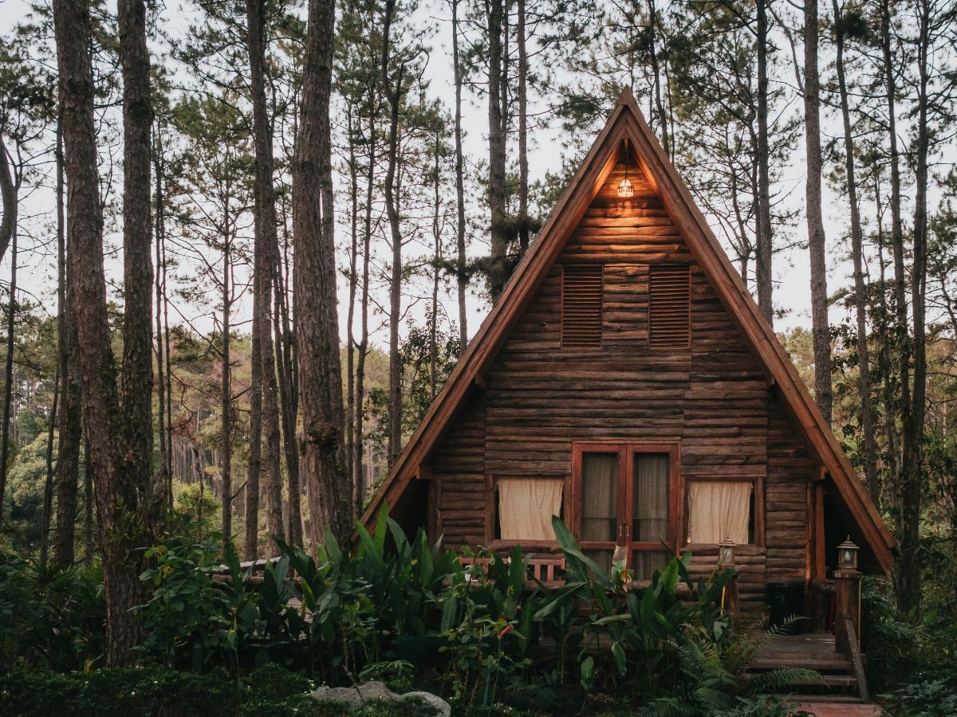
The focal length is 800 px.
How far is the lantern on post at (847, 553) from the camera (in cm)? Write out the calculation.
Edge pixels: (847, 536), (846, 570)
Real size ≈ 37.1 cm
Size in pixels = √((847 - 846)² + (570 - 536)²) = 34 px
Distance = focal length × real size / size in pixels = 800 × 37.1 / 34 = 872.9 cm
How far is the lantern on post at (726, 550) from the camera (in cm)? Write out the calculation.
Edge pixels: (727, 537), (726, 567)
Real size ≈ 34.5 cm
Size in pixels = √((727 - 726)² + (567 - 537)²) = 30 px
Distance = focal length × real size / size in pixels = 800 × 34.5 / 30 = 920.0 cm
